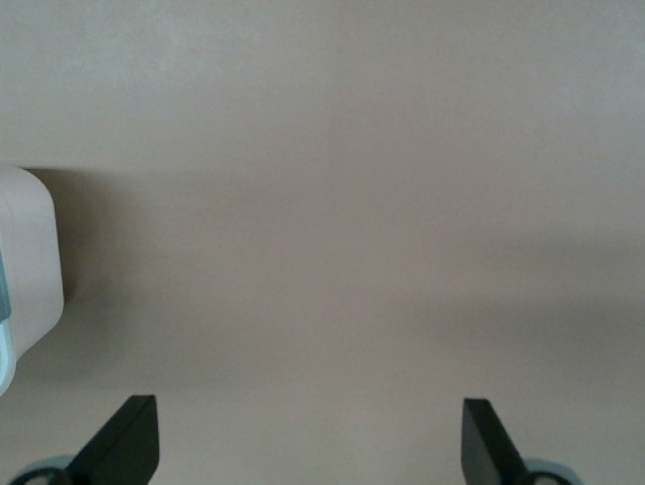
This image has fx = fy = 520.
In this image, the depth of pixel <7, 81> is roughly 0.56 m.
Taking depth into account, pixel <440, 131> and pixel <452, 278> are 0.16 m apart.
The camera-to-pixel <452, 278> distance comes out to 0.58 m.
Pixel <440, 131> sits 0.54 m from the camera.
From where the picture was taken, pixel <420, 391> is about 0.62 m away.
